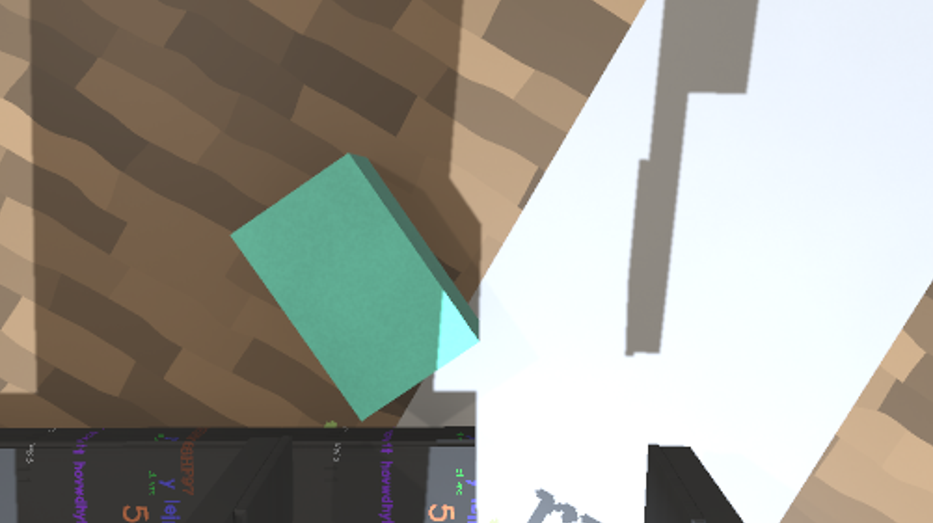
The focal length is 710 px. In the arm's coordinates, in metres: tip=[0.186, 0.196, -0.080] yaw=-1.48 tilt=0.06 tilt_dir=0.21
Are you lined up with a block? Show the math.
Block: at (360, 283)
Spot straight below the gripper: (470, 444)
Error right in the picture ≈ -0.021 m
Error up in the picture ≈ 0.036 m
Picture right, in the arm's axes = (cos(yaw), sin(yaw)) = (cos(-1.48), sin(-1.48)) = (0.091, -0.996)
Picture up, in the arm's axes = (-sin(yaw), cos(yaw)) = (0.996, 0.091)
Move = error right × picture right + error up × picture up = -0.021 × (0.091, -0.996) + 0.036 × (0.996, 0.091) = (0.034, 0.024) m
Goal = tip + move = (0.186, 0.196) + (0.034, 0.024) = (0.220, 0.220) m
Length of the move = √(0.034² + 0.024²) = 0.042 m
Lined up (within 0.02 m)? 0.042 ≥ 0.02, so no
